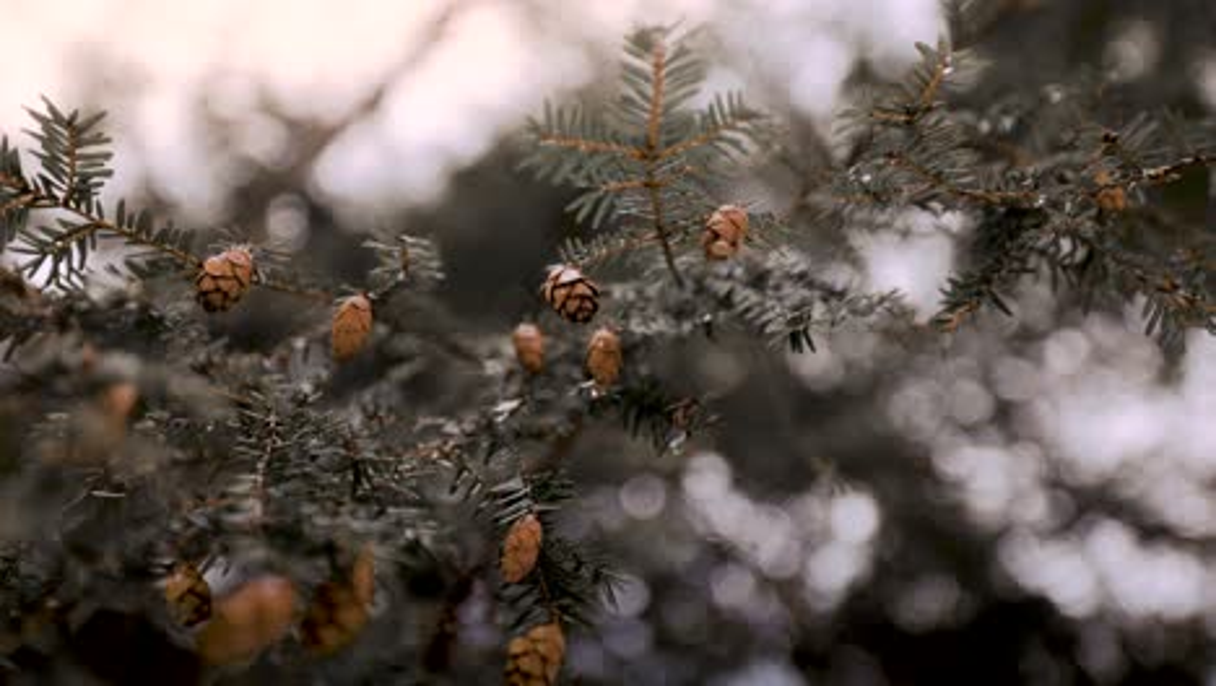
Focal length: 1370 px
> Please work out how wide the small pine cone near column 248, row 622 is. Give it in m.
0.013
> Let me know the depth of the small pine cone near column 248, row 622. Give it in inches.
10.6
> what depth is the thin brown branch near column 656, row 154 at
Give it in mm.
358
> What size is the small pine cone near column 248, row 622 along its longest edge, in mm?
23
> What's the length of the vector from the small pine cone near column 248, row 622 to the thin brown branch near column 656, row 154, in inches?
6.3
